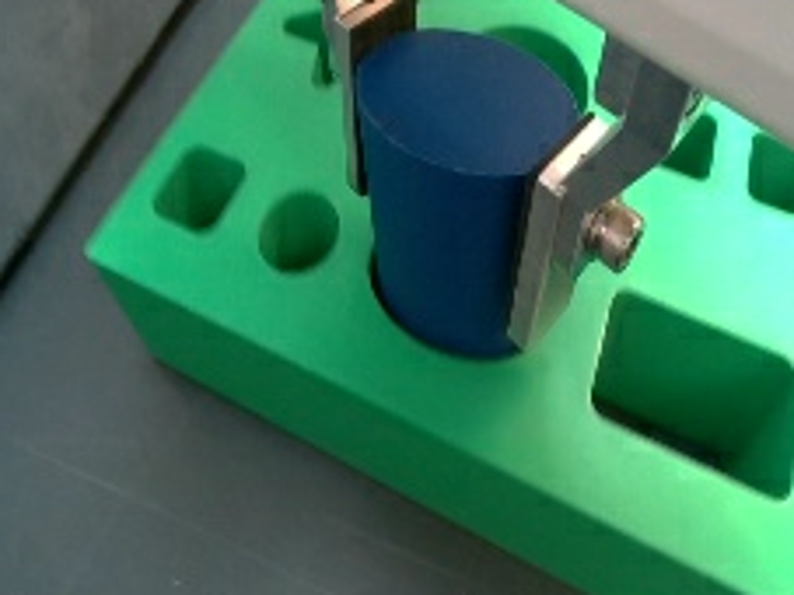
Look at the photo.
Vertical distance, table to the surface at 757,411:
2.5 cm
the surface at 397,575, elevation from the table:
0.0 cm
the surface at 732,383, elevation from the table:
3.1 cm
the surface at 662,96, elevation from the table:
13.0 cm
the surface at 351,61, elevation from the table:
10.5 cm
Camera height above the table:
19.0 cm
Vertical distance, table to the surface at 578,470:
4.9 cm
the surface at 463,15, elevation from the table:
5.3 cm
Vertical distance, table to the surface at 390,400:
5.0 cm
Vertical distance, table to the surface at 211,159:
4.7 cm
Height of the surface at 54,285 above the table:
0.0 cm
